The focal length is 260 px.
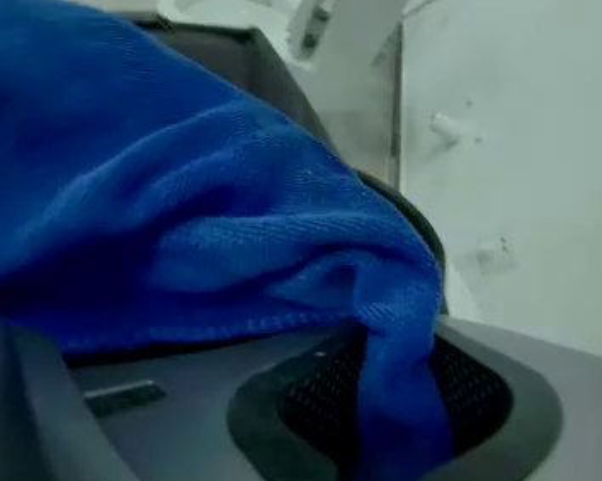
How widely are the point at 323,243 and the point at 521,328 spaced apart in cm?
39.0

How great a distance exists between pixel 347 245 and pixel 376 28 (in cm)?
47.8

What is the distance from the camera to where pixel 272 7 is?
63.1cm

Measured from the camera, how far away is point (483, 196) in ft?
1.366

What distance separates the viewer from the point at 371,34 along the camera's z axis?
14.83 inches

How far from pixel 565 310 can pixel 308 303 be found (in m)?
0.364

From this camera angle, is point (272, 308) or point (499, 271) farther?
point (499, 271)

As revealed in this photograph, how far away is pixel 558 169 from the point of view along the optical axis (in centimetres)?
25.3

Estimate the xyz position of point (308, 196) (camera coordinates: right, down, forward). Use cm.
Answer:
(0.3, -1.8, 10.8)

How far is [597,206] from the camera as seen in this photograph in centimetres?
18.9

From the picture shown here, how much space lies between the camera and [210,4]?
1.915 ft

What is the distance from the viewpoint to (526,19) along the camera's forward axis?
305 mm

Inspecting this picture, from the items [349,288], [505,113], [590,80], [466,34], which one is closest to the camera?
[349,288]

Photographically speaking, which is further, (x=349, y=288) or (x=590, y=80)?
(x=590, y=80)

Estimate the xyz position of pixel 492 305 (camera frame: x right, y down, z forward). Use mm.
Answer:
(310, 126, 357)

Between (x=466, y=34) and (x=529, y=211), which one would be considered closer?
(x=529, y=211)

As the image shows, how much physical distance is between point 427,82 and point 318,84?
518mm

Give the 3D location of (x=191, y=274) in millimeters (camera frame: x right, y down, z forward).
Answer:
(-48, 15, 118)

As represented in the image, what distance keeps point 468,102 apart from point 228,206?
68.2cm

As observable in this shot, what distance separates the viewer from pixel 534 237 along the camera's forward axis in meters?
0.292

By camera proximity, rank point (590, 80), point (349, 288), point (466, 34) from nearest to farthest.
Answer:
point (349, 288) < point (590, 80) < point (466, 34)

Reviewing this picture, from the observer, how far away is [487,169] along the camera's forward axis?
0.415 metres

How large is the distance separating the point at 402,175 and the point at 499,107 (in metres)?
0.406
